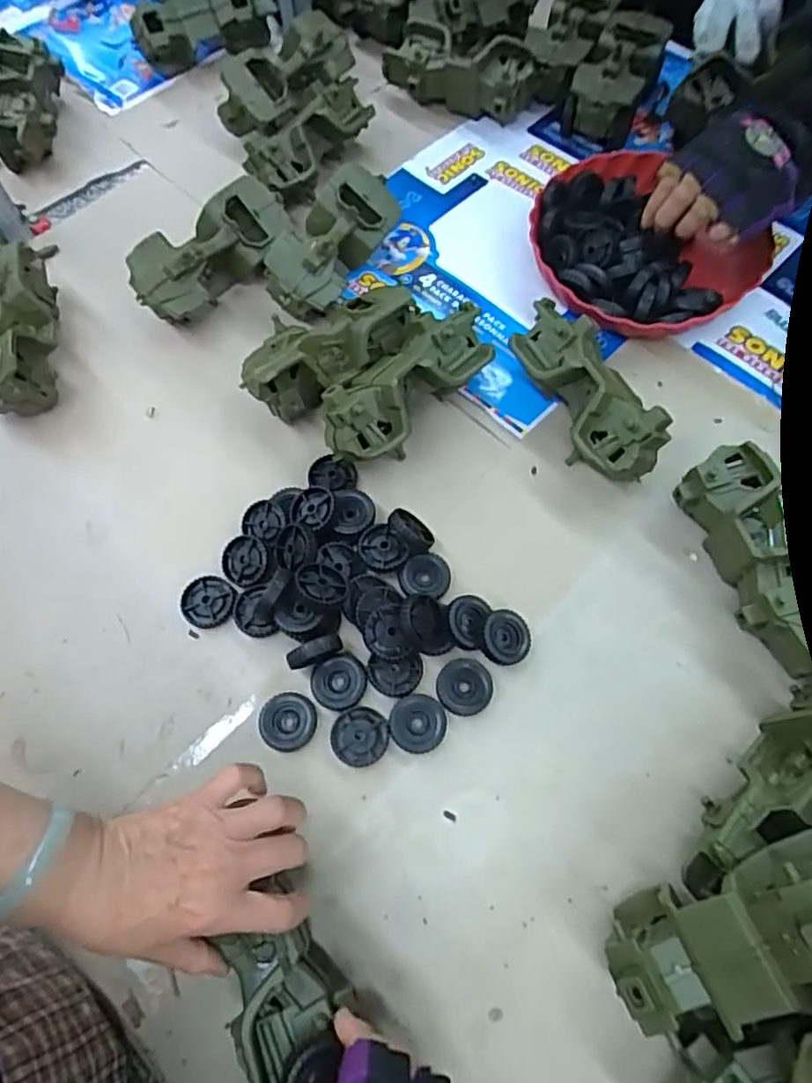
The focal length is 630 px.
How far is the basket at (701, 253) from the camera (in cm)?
66.8
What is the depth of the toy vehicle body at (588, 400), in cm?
58.0
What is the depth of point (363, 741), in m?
0.487
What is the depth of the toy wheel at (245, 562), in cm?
54.5
